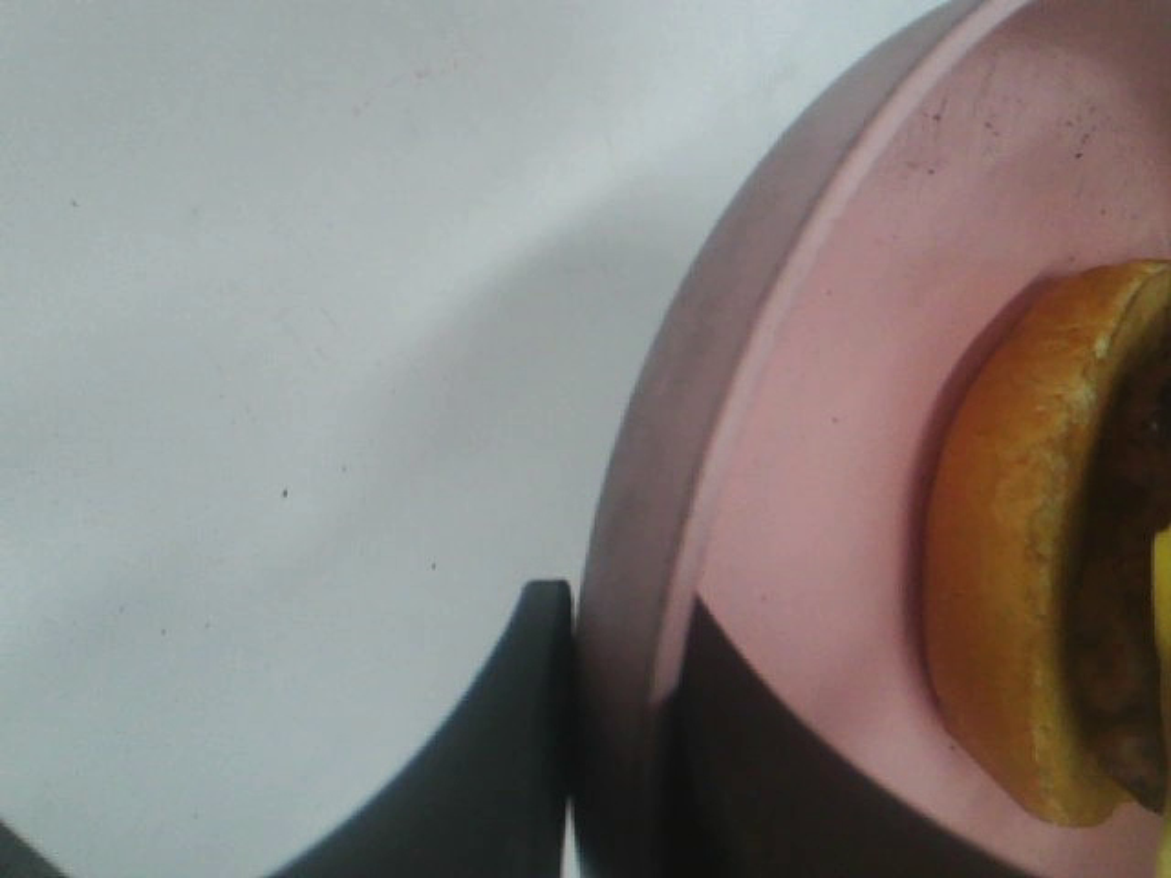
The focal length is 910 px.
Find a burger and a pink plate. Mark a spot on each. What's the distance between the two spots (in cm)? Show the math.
Burger: pixel (1025, 604), depth ≈ 14.6 cm
Pink plate: pixel (824, 419), depth ≈ 14.2 cm
Difference in the image plane ≈ 4.4 cm
Depth difference = 14.6 - 14.2 = 0.4 cm
Straight-line distance = √(difference in the image plane² + depth difference²) = √(4.4² + 0.4²) = 4.4 cm
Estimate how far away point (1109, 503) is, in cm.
14.7
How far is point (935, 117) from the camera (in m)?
0.13
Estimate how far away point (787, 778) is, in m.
0.07
